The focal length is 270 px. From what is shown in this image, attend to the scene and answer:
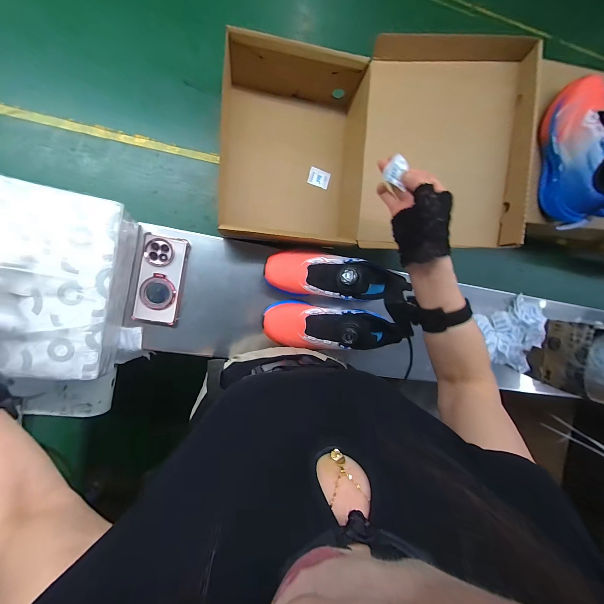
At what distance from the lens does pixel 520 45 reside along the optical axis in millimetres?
433

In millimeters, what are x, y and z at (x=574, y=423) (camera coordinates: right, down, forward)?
(825, 368, 829)

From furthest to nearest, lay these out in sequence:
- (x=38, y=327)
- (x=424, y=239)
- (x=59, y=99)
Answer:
(x=59, y=99)
(x=38, y=327)
(x=424, y=239)

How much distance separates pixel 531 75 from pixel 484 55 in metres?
0.082

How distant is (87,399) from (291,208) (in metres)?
0.593

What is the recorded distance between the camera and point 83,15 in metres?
0.509

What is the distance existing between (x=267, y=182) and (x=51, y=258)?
0.396 m

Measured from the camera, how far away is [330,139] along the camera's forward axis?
58.6 cm

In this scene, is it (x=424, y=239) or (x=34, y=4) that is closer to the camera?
(x=424, y=239)

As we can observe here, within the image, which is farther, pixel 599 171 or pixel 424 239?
pixel 599 171

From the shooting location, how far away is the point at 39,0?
489 millimetres

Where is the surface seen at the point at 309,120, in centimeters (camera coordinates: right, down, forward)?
(1.6, -38.5, 58.0)

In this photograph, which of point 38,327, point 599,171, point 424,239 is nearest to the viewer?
point 424,239

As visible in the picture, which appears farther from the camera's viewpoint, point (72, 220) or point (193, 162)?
point (193, 162)

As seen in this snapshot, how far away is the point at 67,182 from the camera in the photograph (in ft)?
1.683

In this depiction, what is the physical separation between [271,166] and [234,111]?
11.7 cm

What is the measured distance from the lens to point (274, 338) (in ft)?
1.704

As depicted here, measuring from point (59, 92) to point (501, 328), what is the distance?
1.044 m

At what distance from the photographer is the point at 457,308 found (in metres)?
0.347

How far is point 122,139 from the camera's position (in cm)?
52.4

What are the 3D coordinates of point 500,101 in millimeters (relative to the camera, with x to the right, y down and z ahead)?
(337, -340, 463)

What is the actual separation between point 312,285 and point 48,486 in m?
0.422

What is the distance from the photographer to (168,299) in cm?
51.2
